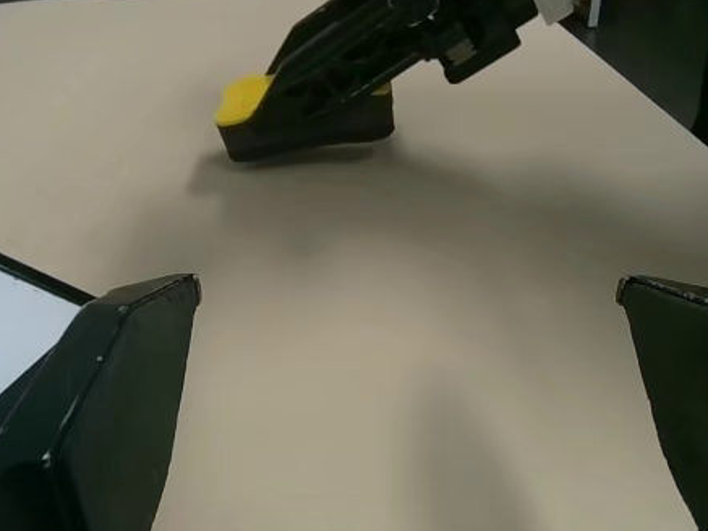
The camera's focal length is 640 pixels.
Q: Of the eraser @ (307, 118) and the spot at (681, 395), which is a longer way from the camera?
A: eraser @ (307, 118)
Q: How far does the camera sit from the spot at (145, 460) in centimeters? Just the number.
A: 7.8
Q: Give me the depth of the spot at (558, 217). Measure in centimeters. Just the number.
A: 22.9
Q: I want to know how far the spot at (516, 382) is from the camera. Measure in centimeters. Just the number.
A: 16.7
Q: What's the range from the camera to the spot at (678, 462) in centimeters? Just the number.
A: 8.5
Q: Tell me the distance between the camera and the spot at (274, 152). Measure in centimeters. Just the number.
A: 25.3
Q: Find the depth of the spot at (550, 4). Measure in centimeters. Just the number.
A: 18.2
